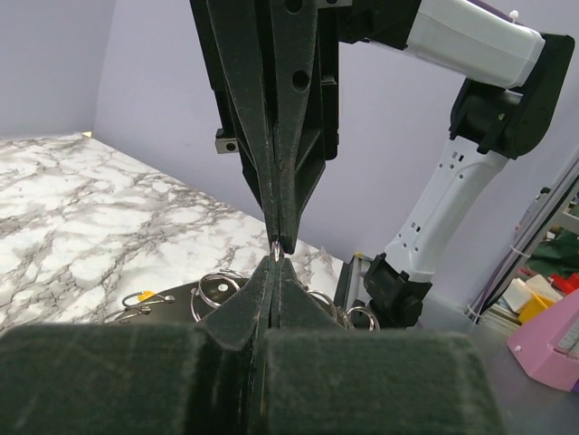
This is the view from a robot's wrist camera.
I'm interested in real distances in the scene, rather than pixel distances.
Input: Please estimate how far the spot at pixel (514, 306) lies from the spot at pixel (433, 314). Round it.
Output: 0.32m
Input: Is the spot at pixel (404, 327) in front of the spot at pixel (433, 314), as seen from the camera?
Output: yes
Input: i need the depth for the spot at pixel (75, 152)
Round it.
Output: 0.76m
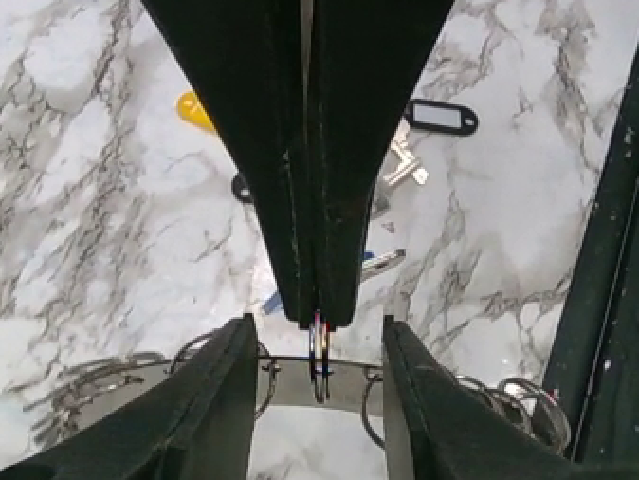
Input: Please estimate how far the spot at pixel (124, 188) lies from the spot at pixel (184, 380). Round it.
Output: 0.33m
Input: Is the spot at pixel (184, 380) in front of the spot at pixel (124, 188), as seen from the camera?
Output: yes
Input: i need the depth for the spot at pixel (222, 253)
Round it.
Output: 0.41m
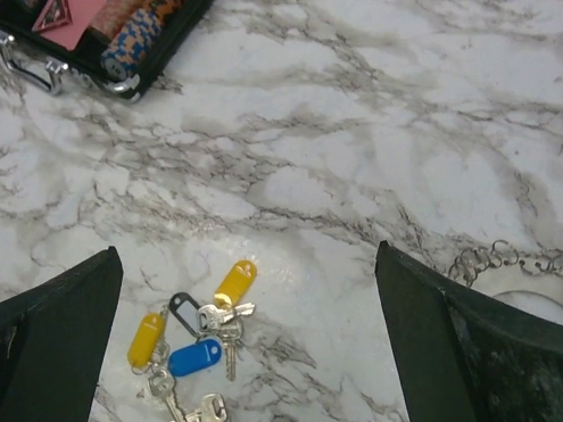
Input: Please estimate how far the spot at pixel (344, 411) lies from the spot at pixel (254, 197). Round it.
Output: 0.20m
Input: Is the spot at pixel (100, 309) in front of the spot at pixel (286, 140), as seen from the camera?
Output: yes
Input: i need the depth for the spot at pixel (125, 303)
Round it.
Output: 0.41m
